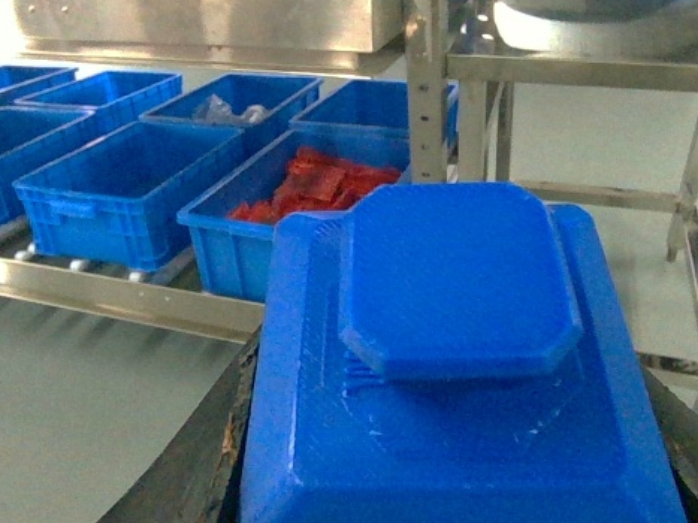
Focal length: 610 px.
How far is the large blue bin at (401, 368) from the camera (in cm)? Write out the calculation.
Actual size ≈ 4.4 cm
Edges: (257, 368), (638, 368)
Apparent size = 638 - 257 = 381 px
Depth = focal length × actual size / apparent size = 610 × 4.4 / 381 = 7.0 cm
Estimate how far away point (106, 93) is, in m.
2.103
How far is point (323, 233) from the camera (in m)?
0.081
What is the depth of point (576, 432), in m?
0.063
